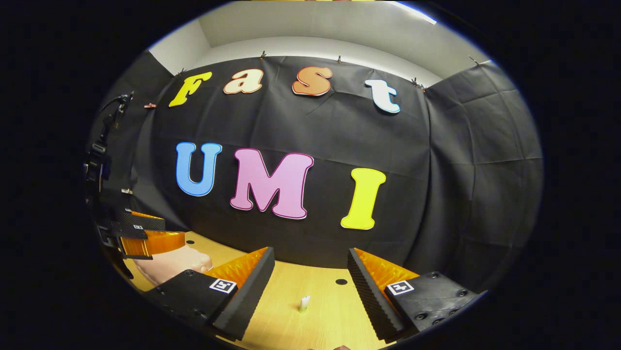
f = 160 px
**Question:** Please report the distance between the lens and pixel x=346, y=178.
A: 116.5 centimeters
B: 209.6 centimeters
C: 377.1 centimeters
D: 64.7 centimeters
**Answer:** D

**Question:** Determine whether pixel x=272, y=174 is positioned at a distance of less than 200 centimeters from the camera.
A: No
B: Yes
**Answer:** B

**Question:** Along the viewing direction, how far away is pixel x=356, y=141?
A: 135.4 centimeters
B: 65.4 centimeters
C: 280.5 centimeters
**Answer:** B

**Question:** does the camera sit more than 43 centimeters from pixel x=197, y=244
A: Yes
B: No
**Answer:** A

